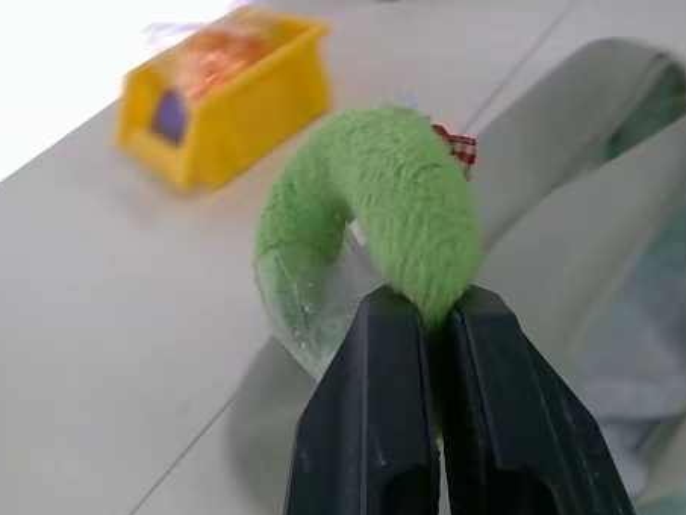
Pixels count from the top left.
Does point <338, 297> appear closer to the camera than point <630, 391> in this picture? Answer yes or no.
Yes
depth of point <193, 211>
It's roughly 47.8 centimetres from the lens.
Depth estimate for point <137, 141>, please.
It's about 51.0 centimetres away.
Does point <247, 109> or point <196, 490> sit farther from the camera?
Point <247, 109>, by depth.
In this picture, how far from the camera is point <423, 235>?
Its depth is about 8.3 centimetres.
How far from point <193, 211> is point <423, 235>?
Roughly 41.7 centimetres in a straight line.
